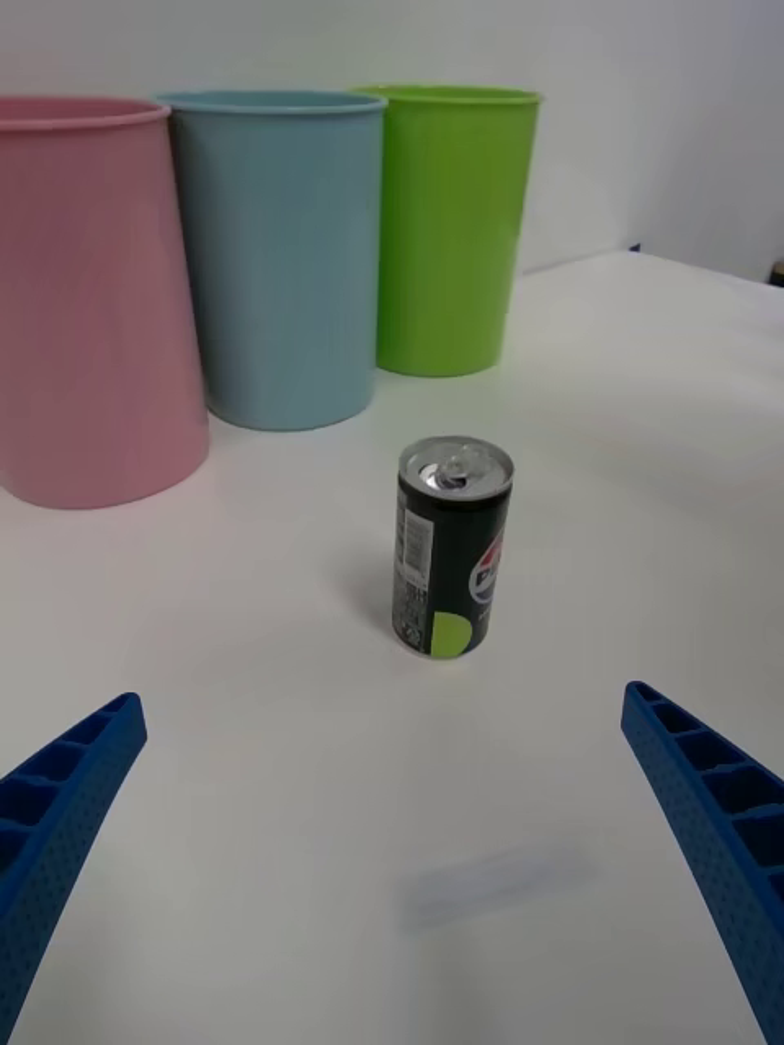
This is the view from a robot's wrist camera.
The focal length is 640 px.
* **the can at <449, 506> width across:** 4.9 cm
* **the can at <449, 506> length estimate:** 11.2 cm
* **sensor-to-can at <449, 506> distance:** 27.4 cm
